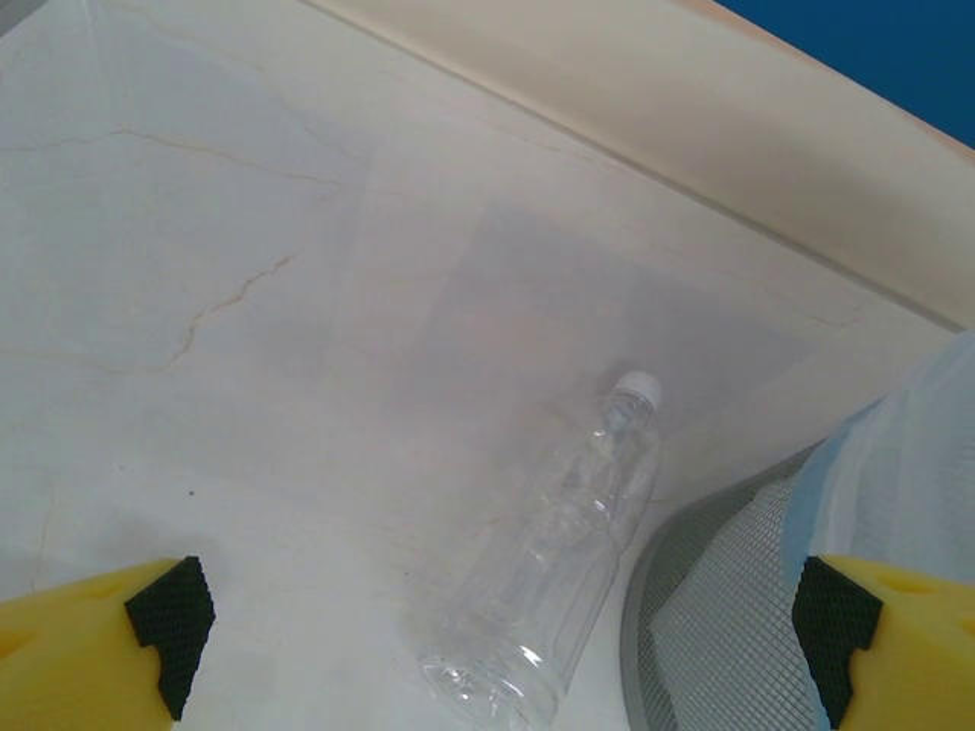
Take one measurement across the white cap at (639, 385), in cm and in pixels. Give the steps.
Real span ≈ 2.6 cm
Edges: (622, 378), (662, 396)
Span in the image = √((662 - 622)² + (396 - 378)²) = 44 px
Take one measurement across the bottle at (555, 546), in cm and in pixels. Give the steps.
Real span ≈ 6.1 cm
Edges: (506, 524), (614, 573)
Span in the image = √((614 - 506)² + (573 - 524)²) = 119 px
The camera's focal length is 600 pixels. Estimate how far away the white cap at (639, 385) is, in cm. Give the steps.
Distance from the camera = focal length × real span / span in the image = 600 × 2.6 / 44 = 35.5 cm
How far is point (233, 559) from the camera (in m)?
0.271
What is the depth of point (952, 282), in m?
0.559
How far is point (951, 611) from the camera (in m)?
0.071
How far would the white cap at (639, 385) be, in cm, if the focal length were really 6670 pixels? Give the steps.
Distance from the camera = focal length × real span / span in the image = 6670 × 2.6 / 44 = 394.1 cm
